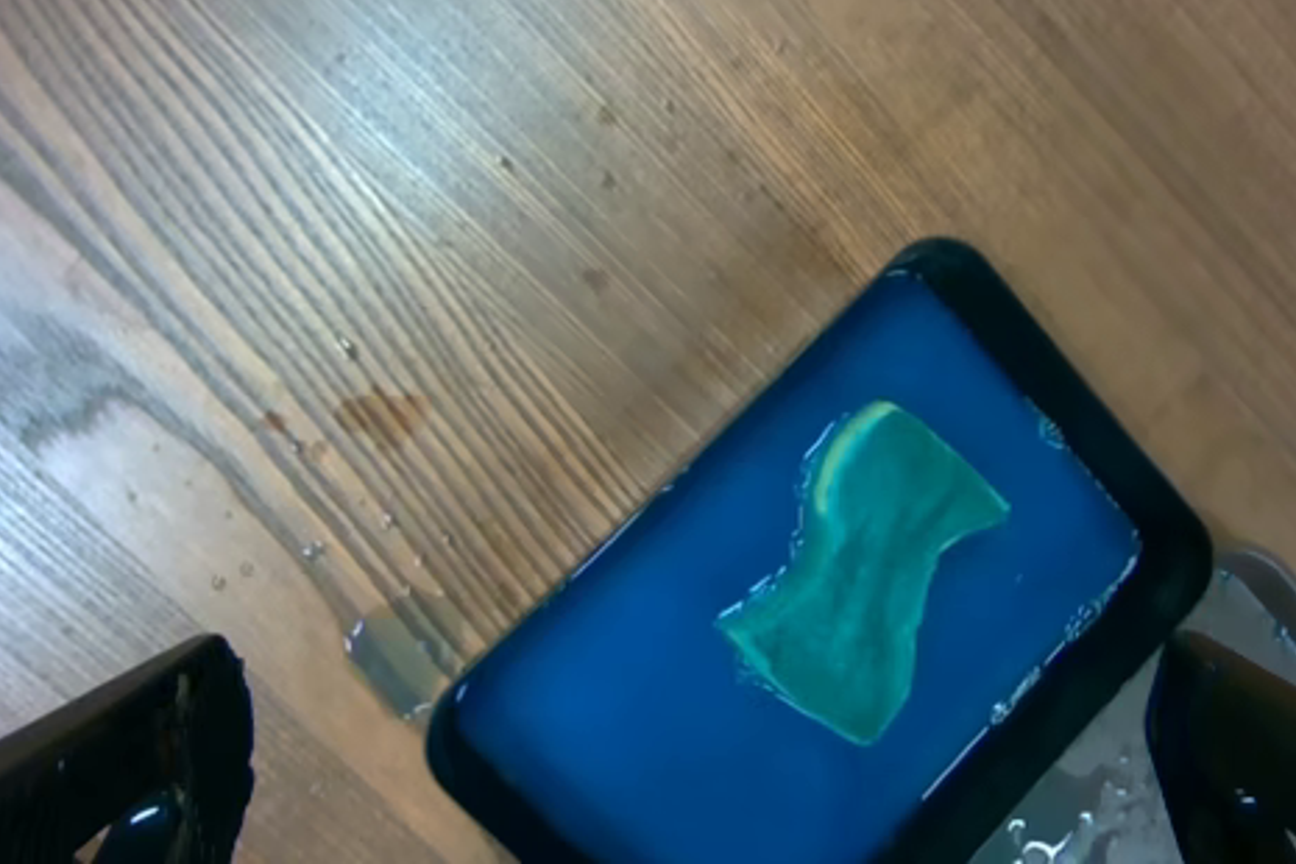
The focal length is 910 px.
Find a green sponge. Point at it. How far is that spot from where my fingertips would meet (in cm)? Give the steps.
Where the fingertips would meet: pixel (691, 684), depth ≈ 9.5 cm
Green sponge: pixel (826, 622), depth ≈ 35.0 cm
Forward = object depth - fingertip depth = 35.0 - 9.5 = 25.5 cm
Right of the fingertips ≈ 5.0 cm
Down from the fingertips ≈ 6.6 cm
Straight-line distance = √(forward² + right² + down²) = √(25.5² + 5.0² + 6.6²) = 26.8 cm
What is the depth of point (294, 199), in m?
0.334
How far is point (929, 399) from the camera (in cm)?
37.3
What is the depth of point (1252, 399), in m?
0.409
